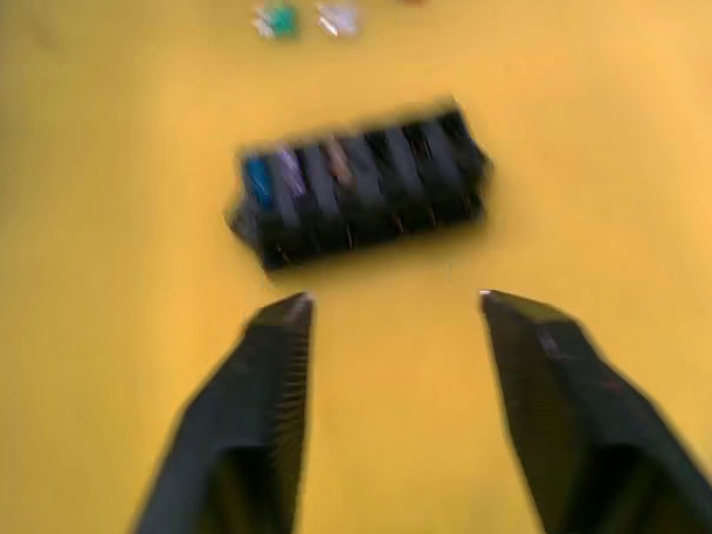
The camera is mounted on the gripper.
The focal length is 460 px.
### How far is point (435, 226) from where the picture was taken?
18.0 cm

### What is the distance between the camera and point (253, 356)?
6.9 cm

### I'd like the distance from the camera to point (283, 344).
7.2 cm

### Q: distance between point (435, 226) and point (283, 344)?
11.9 cm

